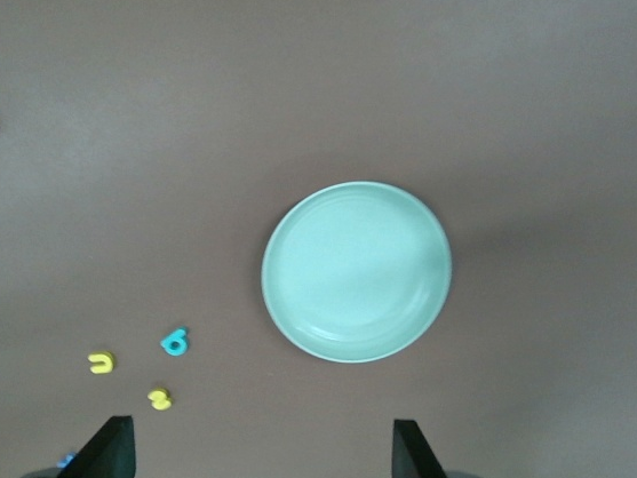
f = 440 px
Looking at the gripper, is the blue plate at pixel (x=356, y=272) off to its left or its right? Easy: right.
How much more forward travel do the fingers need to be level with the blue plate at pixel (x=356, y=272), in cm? I'd say 32.6 cm.
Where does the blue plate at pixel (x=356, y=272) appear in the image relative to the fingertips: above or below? The blue plate at pixel (x=356, y=272) appears above the fingertips in the image.
